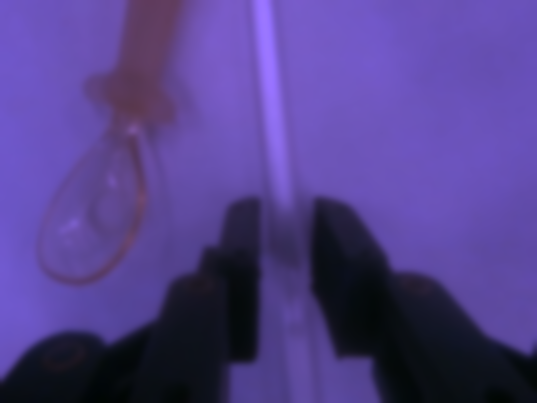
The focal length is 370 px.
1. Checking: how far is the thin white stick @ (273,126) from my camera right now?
That's 4.4 inches.
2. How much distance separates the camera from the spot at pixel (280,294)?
4.7 inches or so.
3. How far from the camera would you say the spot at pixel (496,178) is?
Depth: 4.5 inches.
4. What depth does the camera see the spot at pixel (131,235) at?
4.5 inches.
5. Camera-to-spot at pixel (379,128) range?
Roughly 4.4 inches from the viewpoint.
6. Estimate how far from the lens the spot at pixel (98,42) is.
It's roughly 4.3 inches from the lens.
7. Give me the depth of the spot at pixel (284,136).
It's about 4.4 inches away.
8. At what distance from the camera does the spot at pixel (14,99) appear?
The spot at pixel (14,99) sits about 4.3 inches away.
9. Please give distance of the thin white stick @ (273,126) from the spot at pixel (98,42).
Straight line: 2.3 inches.
